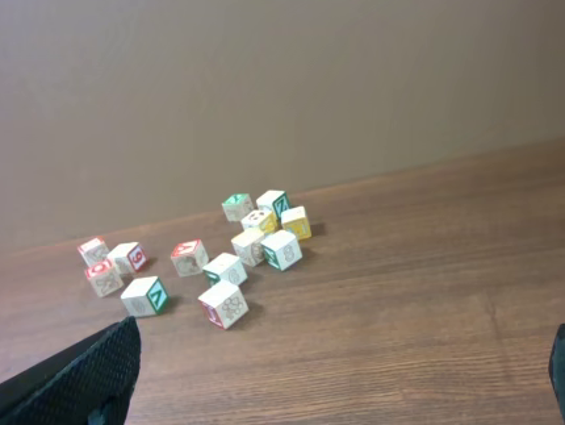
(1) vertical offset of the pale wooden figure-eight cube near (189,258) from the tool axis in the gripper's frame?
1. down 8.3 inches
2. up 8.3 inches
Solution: 1.
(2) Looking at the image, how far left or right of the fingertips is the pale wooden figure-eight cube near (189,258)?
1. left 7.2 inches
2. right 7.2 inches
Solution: 1.
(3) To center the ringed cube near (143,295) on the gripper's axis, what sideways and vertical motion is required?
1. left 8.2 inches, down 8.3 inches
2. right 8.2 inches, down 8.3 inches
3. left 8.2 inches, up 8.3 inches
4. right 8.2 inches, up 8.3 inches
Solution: 1.
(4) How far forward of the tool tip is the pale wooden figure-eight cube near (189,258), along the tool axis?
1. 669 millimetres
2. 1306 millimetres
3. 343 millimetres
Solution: 3.
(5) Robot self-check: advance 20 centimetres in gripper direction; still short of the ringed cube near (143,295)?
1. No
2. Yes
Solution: 2.
